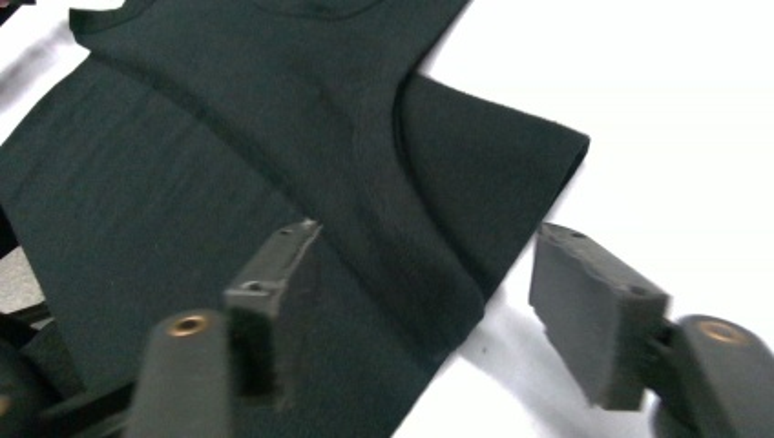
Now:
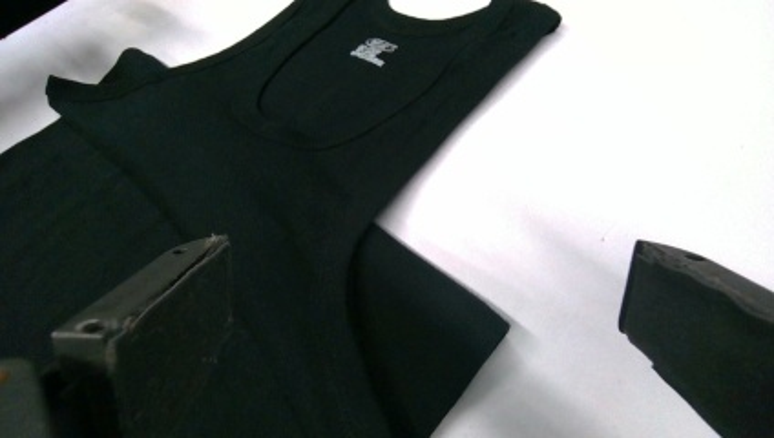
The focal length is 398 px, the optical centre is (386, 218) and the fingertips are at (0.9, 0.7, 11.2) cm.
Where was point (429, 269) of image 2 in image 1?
[484, 104]
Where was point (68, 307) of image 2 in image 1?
[121, 216]
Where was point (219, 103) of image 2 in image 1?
out of view
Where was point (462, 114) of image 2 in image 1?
out of view
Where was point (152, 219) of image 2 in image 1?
[186, 123]
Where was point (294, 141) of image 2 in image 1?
[319, 11]
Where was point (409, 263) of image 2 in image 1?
[460, 101]
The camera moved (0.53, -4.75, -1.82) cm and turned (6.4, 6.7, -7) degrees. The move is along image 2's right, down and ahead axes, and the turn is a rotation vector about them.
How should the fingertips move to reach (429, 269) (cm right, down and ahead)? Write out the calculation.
Same point in image 1: (484, 104)
Lens distortion: small
Without the rotation = (484, 104) rotated by (-6.4, -6.7, 7) degrees = (444, 162)
Shift in y = 162 - 269 = -107 px
Pixels from centre = 162 - 218 = -56 px
Depth = (focal length * move down - pixels from centre * move ahead) / shift = (398 * (-4.75) - (-56) * (-1.82)) / (-107) = (-1890.5 - 101.92) / (-107) = -1992.42 / (-107) = 18.6 cm
Right of the camera = (x - centre x) * depth / focal length = (429 - 386) * 18.6 / 398 = 2.0 cm
Down from the camera = (y - centre y) * depth / focal length = (269 - 218) * 18.6 / 398 = 2.4 cm
Offset = (right, down, depth) - fingertips = (2.0, 2.4, 18.6) - (0.9, 0.7, 11.2) = (1.1, 1.7, 7.4) cm
Between the fingers? no
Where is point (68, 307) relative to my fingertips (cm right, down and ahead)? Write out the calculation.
Same point in image 1: (121, 216)
Lens distortion: small
Without the rotation = (121, 216) rotated by (-6.4, -6.7, 7) degrees = (47, 224)
Shift in y = 224 - 307 = -83 px
Pixels from centre = 224 - 218 = 6 px
Depth = (focal length * move down - pixels from centre * move ahead) / shift = (398 * (-4.75) - 6 * (-1.82)) / (-83) = (-1890.5 - (-10.92)) / (-83) = -1879.58 / (-83) = 22.6 cm
Right of the camera: about -18.2 cm
Down from the camera: about 5.1 cm
Offset = (right, down, depth) - fingertips = (-18.2, 5.1, 22.6) - (0.9, 0.7, 11.2) = (-19.1, 4.4, 11.4) cm
Between the fingers? no
